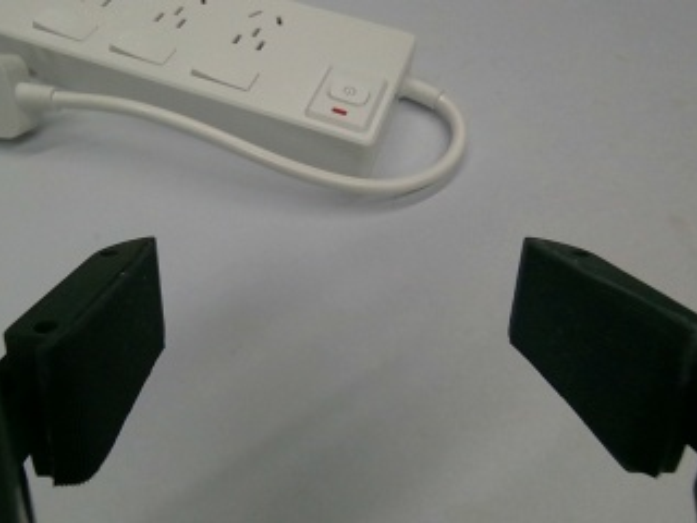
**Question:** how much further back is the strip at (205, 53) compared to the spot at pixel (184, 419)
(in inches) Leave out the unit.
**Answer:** 2.5

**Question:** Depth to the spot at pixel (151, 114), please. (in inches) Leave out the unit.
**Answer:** 7.7

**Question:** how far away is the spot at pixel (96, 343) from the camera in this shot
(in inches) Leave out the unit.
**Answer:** 2.9

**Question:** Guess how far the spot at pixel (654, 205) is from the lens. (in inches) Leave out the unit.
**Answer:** 9.3

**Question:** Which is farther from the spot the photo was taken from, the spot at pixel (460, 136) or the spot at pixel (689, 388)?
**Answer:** spot at pixel (460, 136)

